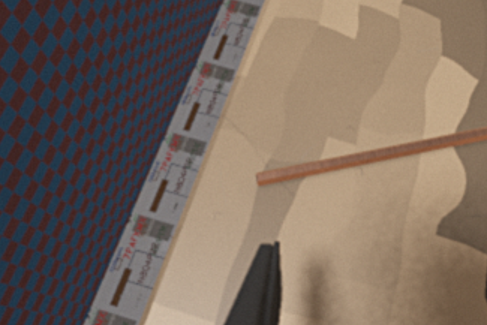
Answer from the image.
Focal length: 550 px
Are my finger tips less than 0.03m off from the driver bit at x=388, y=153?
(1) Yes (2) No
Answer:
(2) No
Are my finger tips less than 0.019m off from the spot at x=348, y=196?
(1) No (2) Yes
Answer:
(1) No
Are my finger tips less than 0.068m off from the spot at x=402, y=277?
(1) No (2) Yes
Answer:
(2) Yes
